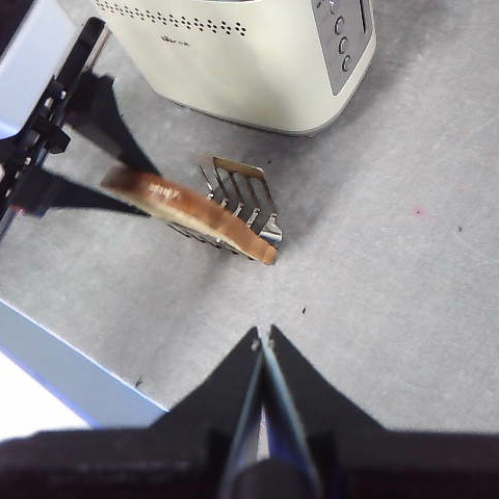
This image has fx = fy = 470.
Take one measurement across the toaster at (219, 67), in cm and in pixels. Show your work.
Physical size ≈ 23.5 cm
Opposite edges: (137, 67), (367, 67)
Size in pixels = 367 - 137 = 230 px
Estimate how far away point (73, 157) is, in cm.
56.7
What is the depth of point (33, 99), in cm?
21.4
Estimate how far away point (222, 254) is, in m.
0.452
